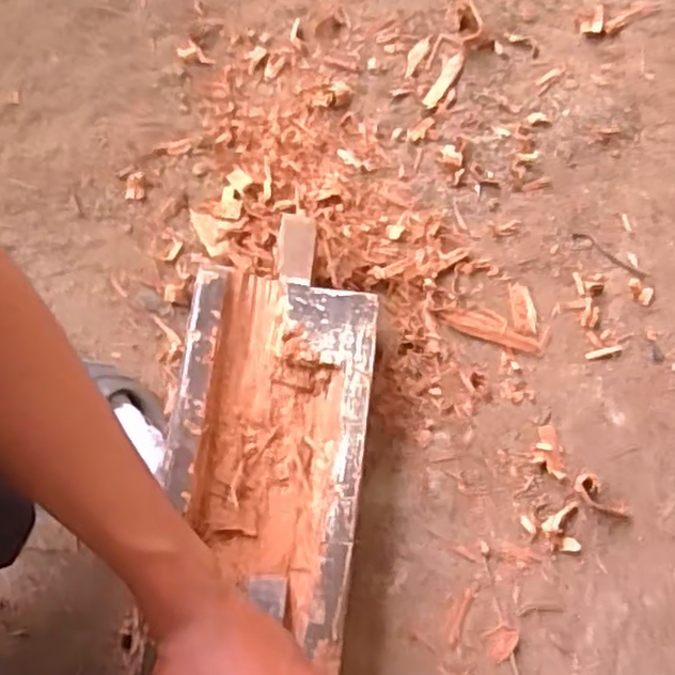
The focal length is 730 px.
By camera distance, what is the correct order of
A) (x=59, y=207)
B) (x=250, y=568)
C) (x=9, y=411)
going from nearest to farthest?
(x=9, y=411) < (x=250, y=568) < (x=59, y=207)

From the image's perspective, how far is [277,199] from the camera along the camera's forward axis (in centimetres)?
60.7

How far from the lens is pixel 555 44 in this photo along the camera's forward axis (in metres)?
0.636

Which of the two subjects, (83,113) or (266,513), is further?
(83,113)

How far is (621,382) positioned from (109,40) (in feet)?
1.701

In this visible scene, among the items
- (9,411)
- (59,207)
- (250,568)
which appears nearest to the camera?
(9,411)

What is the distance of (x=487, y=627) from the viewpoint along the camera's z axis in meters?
0.521

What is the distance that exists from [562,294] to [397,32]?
10.66 inches

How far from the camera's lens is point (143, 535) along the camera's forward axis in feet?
1.233

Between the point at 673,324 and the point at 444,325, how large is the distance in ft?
0.594

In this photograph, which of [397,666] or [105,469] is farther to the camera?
[397,666]

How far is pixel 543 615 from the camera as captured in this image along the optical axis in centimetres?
52.8

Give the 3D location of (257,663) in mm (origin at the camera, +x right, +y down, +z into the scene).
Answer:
(-41, 172, 380)

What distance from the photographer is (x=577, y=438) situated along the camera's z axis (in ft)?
1.839

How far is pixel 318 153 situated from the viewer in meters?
0.621

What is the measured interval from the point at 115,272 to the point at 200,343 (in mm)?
125

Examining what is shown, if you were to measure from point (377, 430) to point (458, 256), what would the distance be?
15.6cm

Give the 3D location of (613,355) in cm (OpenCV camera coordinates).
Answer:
(21.8, 1.4, 56.7)

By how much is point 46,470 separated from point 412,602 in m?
0.297

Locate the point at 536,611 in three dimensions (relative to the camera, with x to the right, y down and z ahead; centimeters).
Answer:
(14.6, 20.1, 52.2)

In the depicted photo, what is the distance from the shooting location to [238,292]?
21.42 inches

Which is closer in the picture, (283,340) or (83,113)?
(283,340)

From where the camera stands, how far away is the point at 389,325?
1.911 feet
